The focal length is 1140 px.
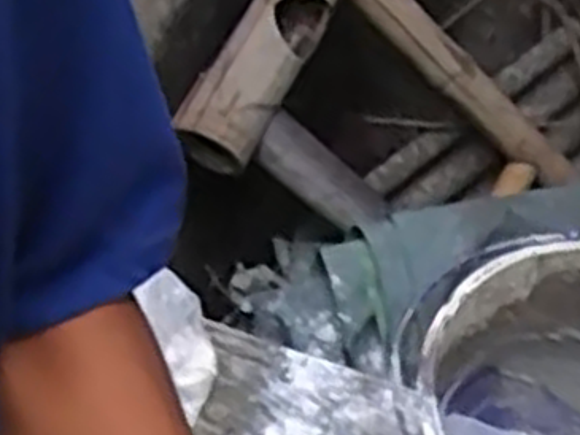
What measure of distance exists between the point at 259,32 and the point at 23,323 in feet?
2.487

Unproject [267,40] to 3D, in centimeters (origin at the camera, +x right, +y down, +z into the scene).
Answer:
(-2.2, -17.6, 113.6)

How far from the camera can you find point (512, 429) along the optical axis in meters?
0.769

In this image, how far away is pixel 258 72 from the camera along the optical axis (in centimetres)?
112.4

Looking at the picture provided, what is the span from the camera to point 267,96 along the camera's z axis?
3.685ft

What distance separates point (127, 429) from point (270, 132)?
74.0 centimetres

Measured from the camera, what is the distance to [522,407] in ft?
2.546

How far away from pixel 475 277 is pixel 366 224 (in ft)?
1.583

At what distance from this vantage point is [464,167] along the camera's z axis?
4.869ft

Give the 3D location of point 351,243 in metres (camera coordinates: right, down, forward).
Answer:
(0.061, 0.025, 1.108)

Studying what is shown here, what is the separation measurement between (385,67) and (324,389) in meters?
1.151

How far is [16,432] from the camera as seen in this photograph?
1.370 feet

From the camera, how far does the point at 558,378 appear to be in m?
0.780

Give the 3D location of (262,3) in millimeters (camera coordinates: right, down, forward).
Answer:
(-27, -214, 1145)

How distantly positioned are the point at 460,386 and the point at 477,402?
0.016 metres

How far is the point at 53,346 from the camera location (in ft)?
1.382

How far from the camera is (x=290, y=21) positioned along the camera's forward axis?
3.868 feet
